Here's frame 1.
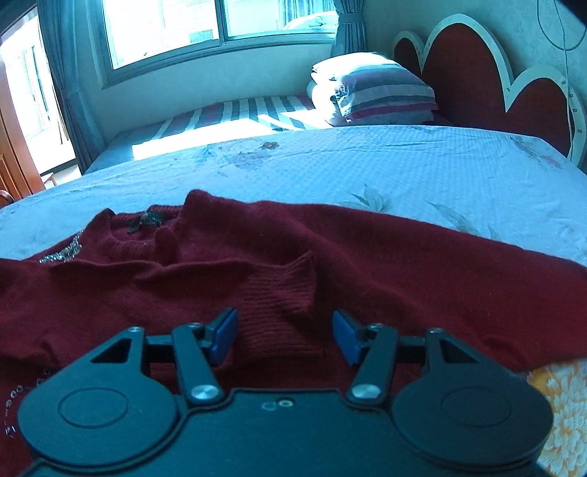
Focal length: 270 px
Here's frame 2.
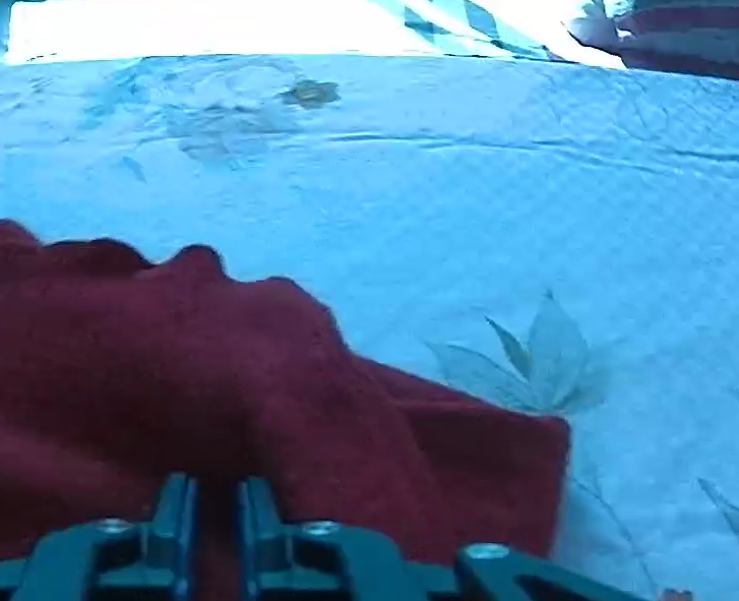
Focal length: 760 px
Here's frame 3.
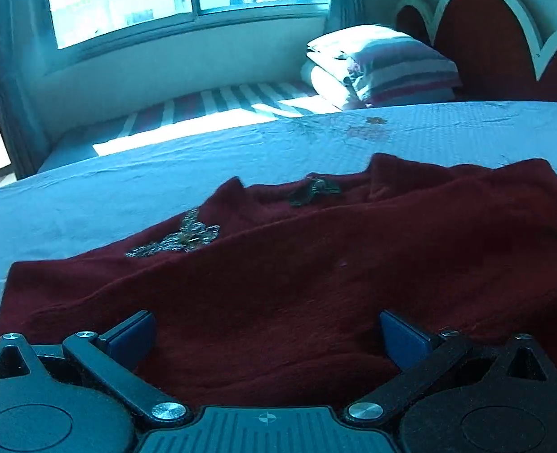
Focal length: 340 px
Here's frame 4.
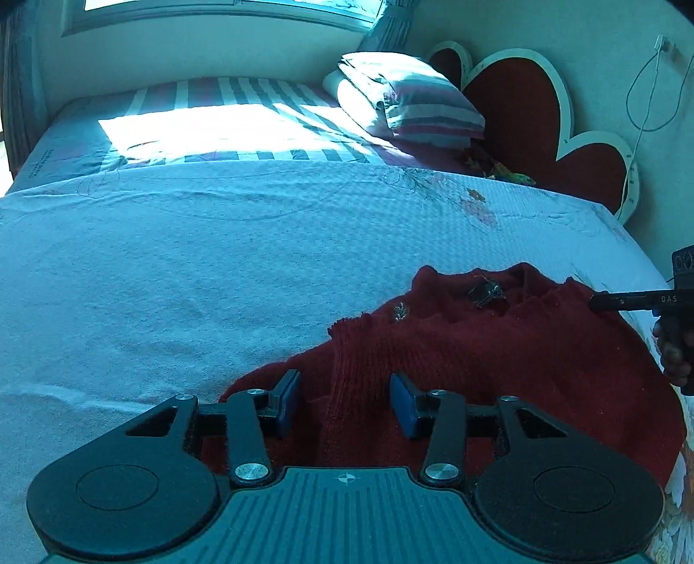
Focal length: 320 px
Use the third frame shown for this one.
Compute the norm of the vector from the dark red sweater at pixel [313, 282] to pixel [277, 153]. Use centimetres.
21.0
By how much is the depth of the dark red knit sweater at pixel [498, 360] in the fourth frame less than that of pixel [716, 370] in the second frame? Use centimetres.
4.7
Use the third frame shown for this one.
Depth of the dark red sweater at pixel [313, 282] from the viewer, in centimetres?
15.8
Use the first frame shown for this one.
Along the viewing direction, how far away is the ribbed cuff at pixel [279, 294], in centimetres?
17.1
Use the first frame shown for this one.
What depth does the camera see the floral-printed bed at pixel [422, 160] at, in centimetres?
32.6
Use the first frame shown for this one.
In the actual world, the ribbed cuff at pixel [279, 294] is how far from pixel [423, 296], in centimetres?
10.0
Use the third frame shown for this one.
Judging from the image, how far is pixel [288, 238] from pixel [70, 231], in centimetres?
20.3
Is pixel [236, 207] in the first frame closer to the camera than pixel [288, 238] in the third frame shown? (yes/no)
no
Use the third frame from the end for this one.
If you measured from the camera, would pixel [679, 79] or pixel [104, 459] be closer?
pixel [104, 459]
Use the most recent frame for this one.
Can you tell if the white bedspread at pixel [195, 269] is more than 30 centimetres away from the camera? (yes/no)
no
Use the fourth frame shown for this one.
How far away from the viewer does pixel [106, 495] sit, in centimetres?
4.5
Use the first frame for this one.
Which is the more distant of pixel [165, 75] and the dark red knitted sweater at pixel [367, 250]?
pixel [165, 75]
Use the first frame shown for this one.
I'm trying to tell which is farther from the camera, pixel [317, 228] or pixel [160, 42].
pixel [160, 42]
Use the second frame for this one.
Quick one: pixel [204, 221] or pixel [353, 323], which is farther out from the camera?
pixel [204, 221]
